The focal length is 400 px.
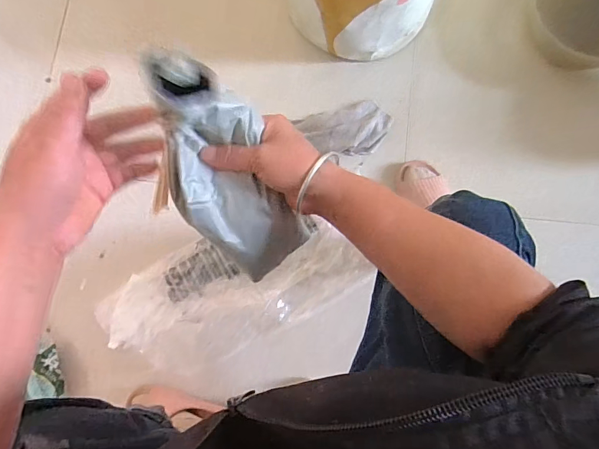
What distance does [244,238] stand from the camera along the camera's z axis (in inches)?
14.96

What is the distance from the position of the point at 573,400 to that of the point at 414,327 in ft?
0.805

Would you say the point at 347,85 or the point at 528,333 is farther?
the point at 347,85

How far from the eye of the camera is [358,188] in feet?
1.064

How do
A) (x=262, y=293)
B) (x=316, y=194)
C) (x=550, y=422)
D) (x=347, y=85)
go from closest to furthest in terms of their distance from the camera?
(x=550, y=422) → (x=316, y=194) → (x=262, y=293) → (x=347, y=85)

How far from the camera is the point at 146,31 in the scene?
1097mm

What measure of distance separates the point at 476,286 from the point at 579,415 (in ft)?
0.547

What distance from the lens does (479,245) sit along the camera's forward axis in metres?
0.292

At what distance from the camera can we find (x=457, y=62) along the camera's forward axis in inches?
34.53

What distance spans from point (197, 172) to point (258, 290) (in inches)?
18.32

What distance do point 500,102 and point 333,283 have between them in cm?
53.6

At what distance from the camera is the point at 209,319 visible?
2.568ft

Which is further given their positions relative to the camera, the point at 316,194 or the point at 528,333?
the point at 316,194

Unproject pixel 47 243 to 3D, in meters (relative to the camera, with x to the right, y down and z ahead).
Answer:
(-0.170, 0.013, 0.297)

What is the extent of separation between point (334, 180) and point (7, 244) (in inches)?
8.93

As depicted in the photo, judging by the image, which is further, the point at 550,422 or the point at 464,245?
the point at 464,245

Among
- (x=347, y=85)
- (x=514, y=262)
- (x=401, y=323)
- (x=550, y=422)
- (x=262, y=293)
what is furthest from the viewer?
(x=347, y=85)

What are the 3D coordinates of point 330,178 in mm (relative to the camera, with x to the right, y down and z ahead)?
(27, -38, 334)

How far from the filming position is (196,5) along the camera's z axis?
1107 millimetres

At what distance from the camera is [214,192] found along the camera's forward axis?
0.361 metres

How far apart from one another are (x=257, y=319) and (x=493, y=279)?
571 millimetres

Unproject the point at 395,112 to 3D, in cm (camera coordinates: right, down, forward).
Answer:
(21.4, -24.4, 87.2)

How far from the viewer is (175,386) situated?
779 mm
